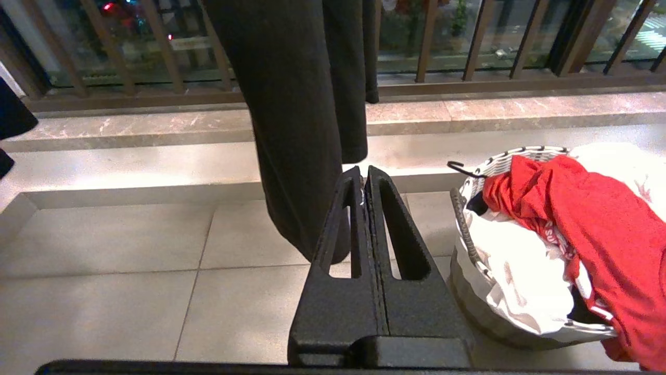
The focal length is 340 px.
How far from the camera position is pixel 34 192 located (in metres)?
1.06

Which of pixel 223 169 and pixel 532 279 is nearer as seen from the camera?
pixel 532 279

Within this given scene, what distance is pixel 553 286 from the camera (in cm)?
53.5

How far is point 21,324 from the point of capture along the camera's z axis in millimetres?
849

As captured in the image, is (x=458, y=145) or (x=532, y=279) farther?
(x=458, y=145)

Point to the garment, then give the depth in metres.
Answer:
(588, 224), 0.525 metres

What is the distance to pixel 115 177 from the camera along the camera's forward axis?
1064 millimetres

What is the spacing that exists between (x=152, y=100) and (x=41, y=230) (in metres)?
0.58

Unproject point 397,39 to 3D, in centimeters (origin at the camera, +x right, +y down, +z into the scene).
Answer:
(16.4, -40.5, 90.5)

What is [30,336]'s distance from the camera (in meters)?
0.83

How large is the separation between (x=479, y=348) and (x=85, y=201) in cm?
124.3

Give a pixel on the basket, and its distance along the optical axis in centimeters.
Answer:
[527,152], 70.3 centimeters

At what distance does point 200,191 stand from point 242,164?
0.18 metres

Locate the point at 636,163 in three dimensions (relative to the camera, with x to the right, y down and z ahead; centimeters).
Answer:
(55.6, -5.0, 62.5)

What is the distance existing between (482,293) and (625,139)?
2.576ft

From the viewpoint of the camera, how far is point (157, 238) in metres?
1.03

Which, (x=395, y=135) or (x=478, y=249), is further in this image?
(x=395, y=135)

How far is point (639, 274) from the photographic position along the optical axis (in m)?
0.49

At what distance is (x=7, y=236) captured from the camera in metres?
1.02
